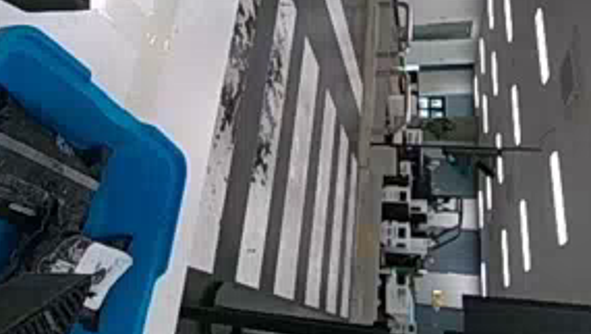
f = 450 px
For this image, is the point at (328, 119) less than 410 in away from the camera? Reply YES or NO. YES
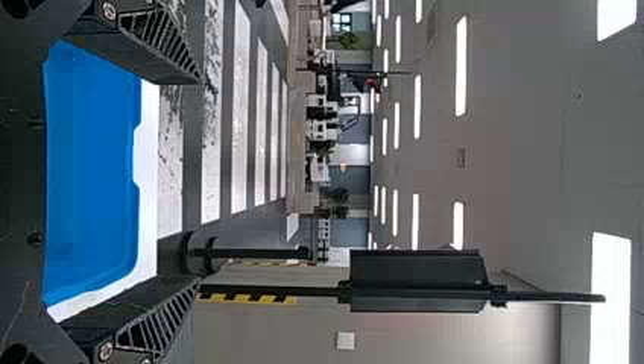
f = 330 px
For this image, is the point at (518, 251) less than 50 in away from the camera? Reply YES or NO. NO
